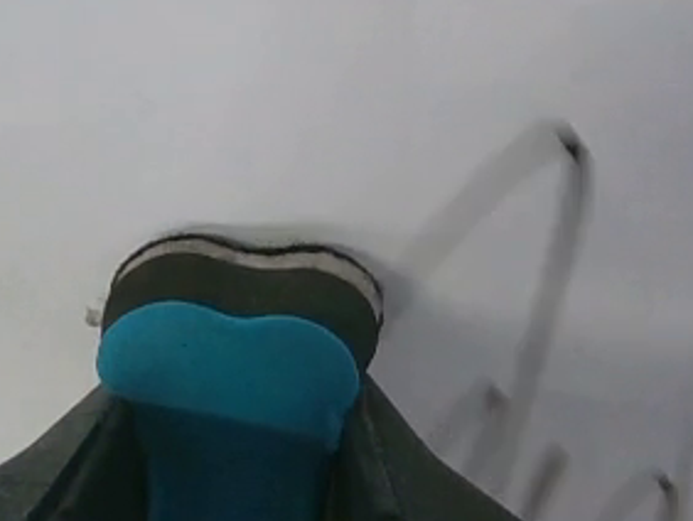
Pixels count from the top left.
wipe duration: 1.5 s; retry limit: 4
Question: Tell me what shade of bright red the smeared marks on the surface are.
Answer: They're grey, not red.

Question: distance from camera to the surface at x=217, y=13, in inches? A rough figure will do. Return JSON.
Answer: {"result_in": 11}

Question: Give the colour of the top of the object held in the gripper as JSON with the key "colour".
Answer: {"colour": "blue"}

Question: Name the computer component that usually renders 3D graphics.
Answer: The graphics card (GPU)

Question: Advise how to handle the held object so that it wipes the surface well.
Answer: Keep its felt side pressed flat.

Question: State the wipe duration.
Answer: 1.5 s

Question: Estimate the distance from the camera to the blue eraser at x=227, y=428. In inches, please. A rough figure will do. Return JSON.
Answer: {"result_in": 5}

